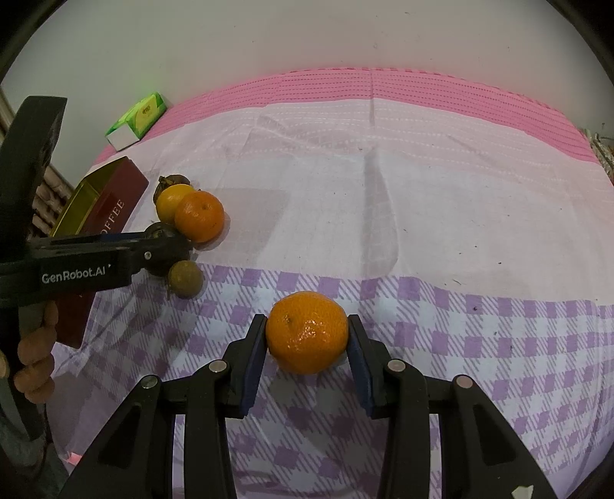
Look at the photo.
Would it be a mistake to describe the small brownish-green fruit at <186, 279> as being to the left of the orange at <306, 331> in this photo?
no
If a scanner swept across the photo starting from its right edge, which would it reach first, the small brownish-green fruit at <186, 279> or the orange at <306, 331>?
the orange
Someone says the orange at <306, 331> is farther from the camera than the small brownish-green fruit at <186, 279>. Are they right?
no
